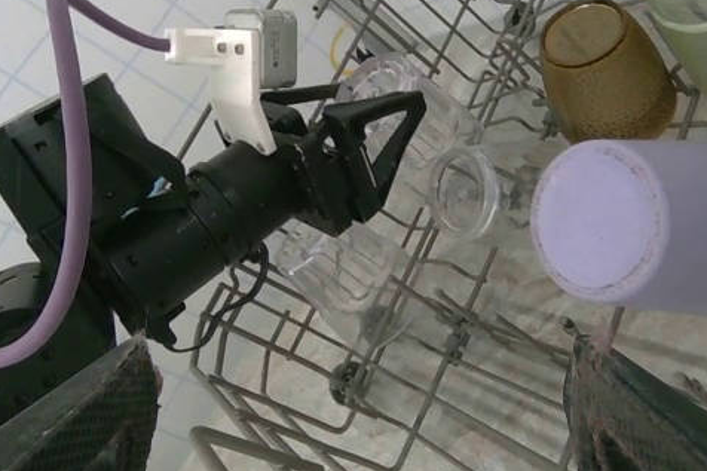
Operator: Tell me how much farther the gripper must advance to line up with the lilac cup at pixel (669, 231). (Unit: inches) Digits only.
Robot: 3.7
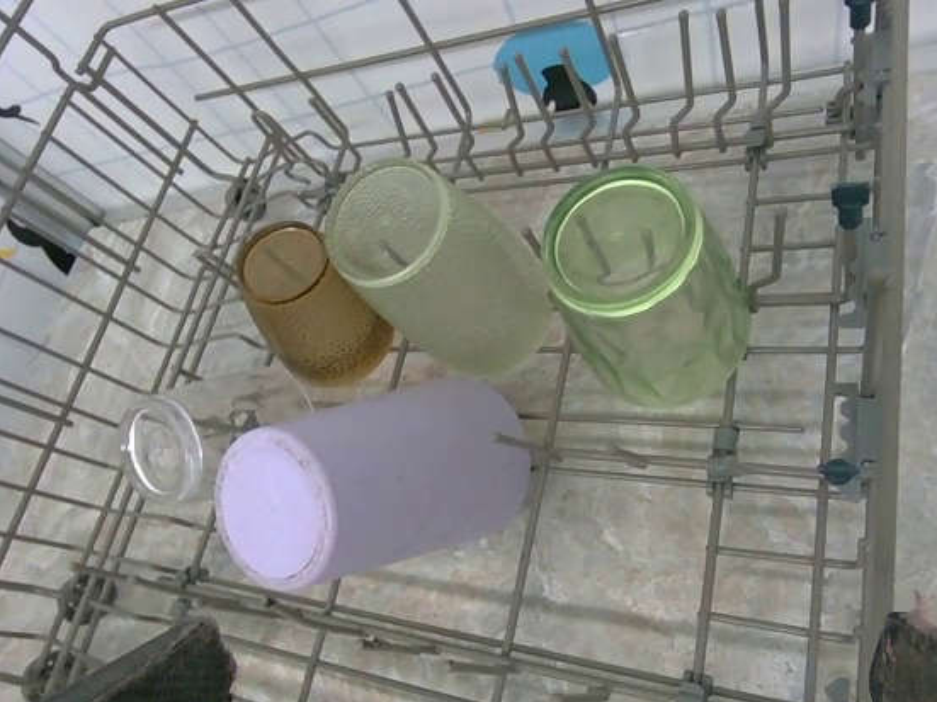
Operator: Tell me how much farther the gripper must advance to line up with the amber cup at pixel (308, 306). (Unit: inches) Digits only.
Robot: 10.0
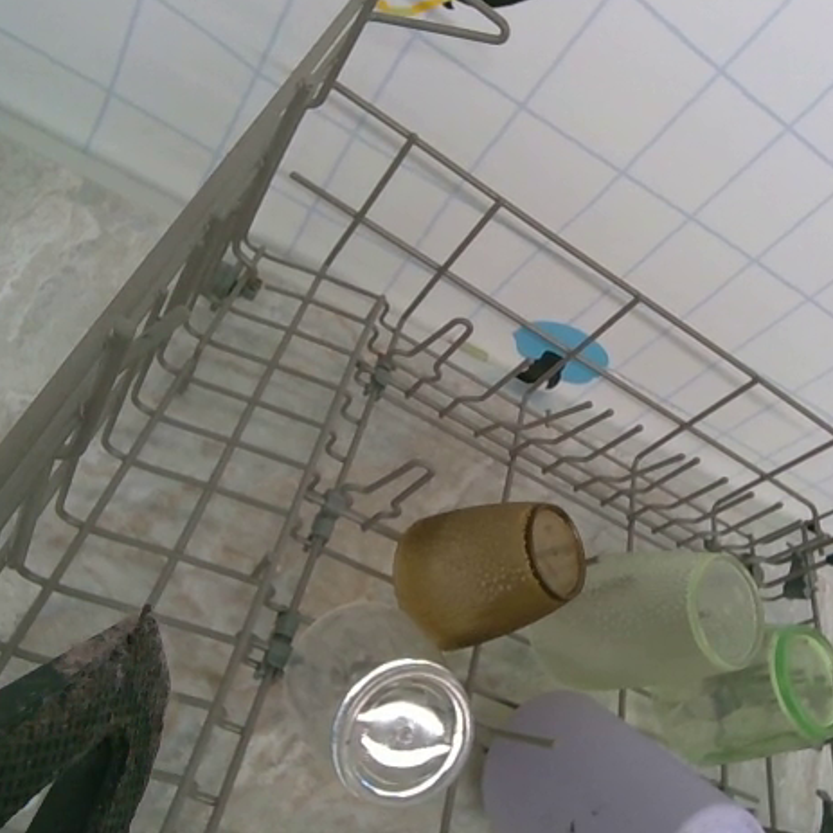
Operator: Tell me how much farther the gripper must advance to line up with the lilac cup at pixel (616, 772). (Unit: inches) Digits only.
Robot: 5.2
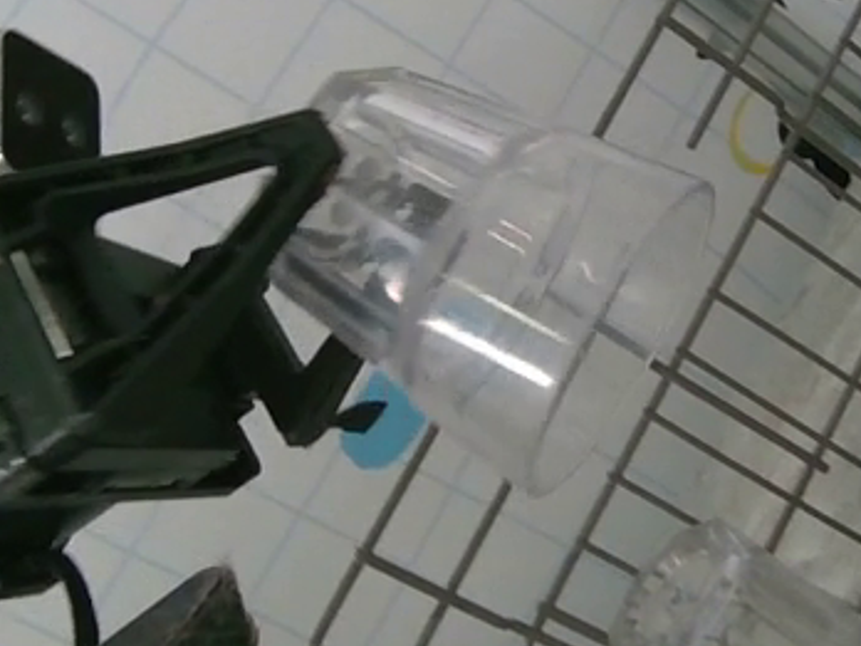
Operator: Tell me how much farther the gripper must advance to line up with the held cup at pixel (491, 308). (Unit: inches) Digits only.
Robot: 4.4
